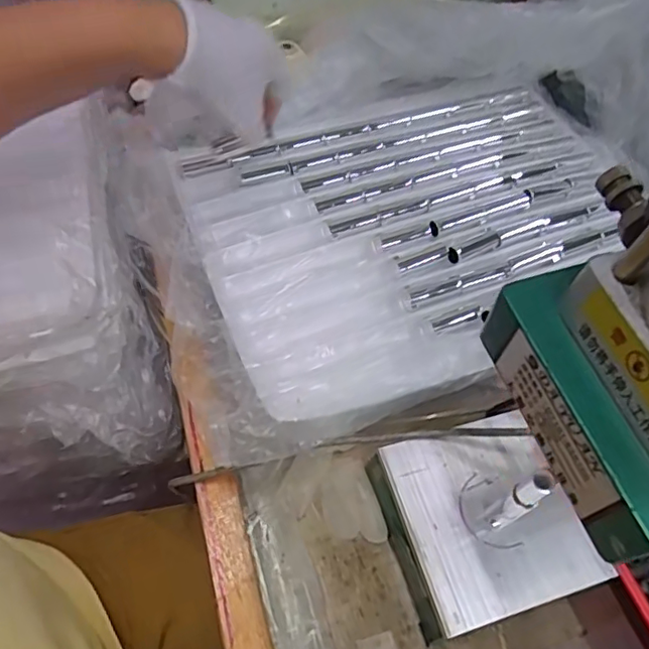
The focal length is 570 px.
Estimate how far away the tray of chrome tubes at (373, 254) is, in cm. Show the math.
Opposite edges: (215, 302), (616, 217)
Real size ≈ 36.7 cm
Apparent size = √((616 - 215)² + (302 - 217)²) = 410 px
Distance = focal length × real size / apparent size = 570 × 36.7 / 410 = 51.0 cm
